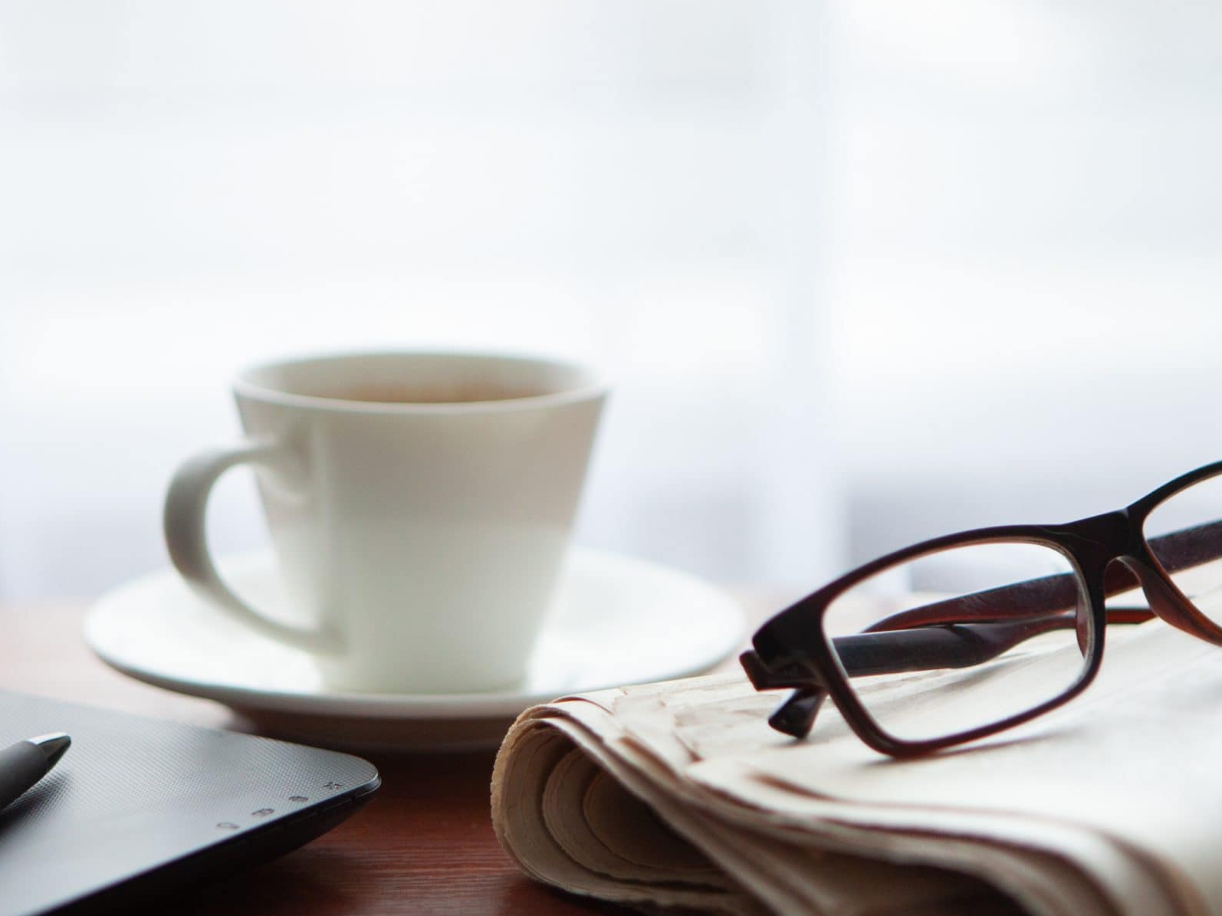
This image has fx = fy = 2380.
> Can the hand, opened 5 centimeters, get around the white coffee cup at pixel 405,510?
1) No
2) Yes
1
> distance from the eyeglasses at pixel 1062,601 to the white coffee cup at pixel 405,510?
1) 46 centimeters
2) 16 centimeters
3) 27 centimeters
2
